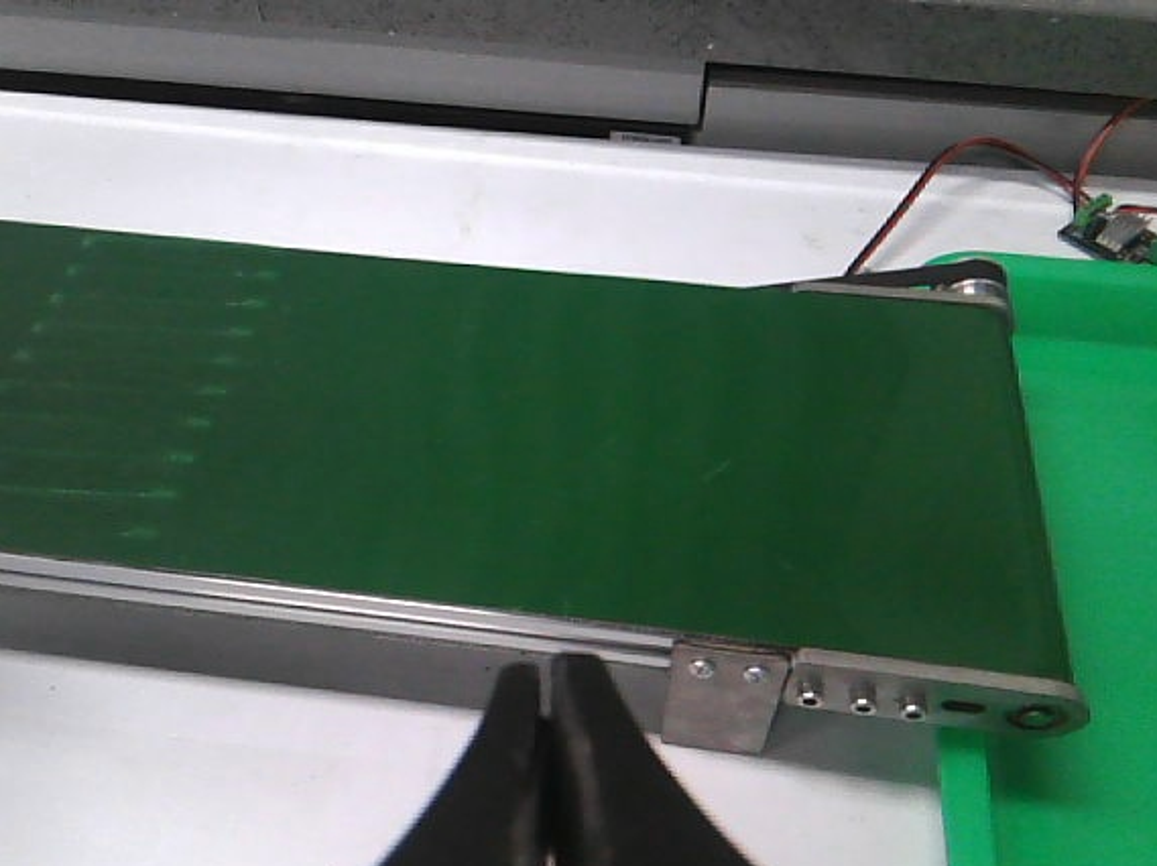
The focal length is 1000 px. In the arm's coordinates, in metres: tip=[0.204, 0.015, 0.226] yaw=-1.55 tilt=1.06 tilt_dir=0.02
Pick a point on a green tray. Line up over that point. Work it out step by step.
Green tray: pixel (1072, 832)
Spot straight below the gripper: below the picture
Error right in the picture ≈ 0.155 m
Error up in the picture ≈ 0.062 m
Picture right, in the arm's axes = (cos(yaw), sin(yaw)) = (cos(-1.55), sin(-1.55)) = (0.021, -1.000)
Picture up, in the arm's axes = (-sin(yaw), cos(yaw)) = (1.000, 0.021)
Move = error right * picture right + error up * picture up = 0.155 * (0.021, -1.000) + 0.062 * (1.000, 0.021) = (0.065, -0.154) m
New position = tip + move = (0.204, 0.015) + (0.065, -0.154) = (0.269, -0.139) m
Length of the move = sqrt(0.065^2 + (-0.154)^2) = 0.167 m
Lined up already (within 0.02 m)? 0.167 >= 0.02, so no
